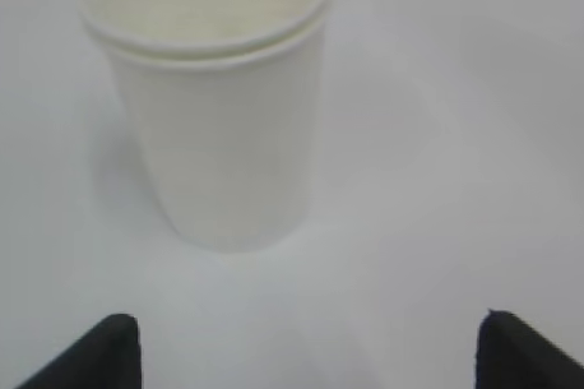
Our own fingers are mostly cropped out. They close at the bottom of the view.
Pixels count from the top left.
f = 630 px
Q1. how far is the paper cup @ (214, 82) off the gripper centerline, left or right (cm)?
A1. It comes to 2.3 cm left.

Q2. Is the gripper going to be short of the paper cup @ (214, 82) even after moving 2.3 cm in the direction it points?
A2. yes

Q3. Relative to the claw's center line in the wrist camera, how far up or down is the paper cup @ (214, 82) (cm)?
A3. Should be 4.7 cm up.

